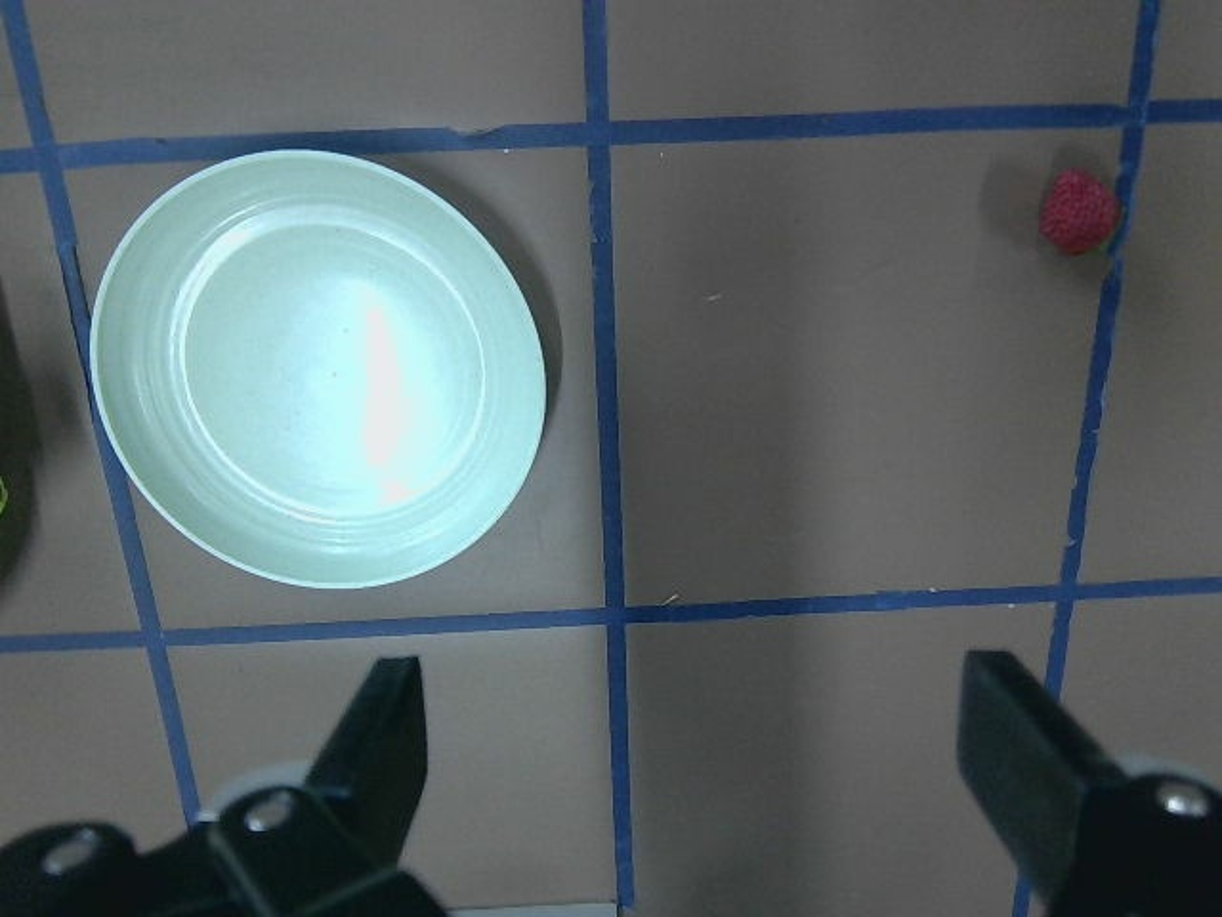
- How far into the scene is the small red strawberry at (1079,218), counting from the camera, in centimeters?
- The depth of the small red strawberry at (1079,218) is 38.5 centimeters.
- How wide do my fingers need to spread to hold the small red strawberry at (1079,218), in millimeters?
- In reality, the small red strawberry at (1079,218) is 32 millimeters wide.
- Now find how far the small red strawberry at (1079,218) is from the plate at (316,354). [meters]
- The vector from the plate at (316,354) to the small red strawberry at (1079,218) has a length of 0.345 meters.
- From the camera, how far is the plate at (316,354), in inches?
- From where the picture was taken, the plate at (316,354) is about 16.3 inches away.
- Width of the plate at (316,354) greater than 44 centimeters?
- No.
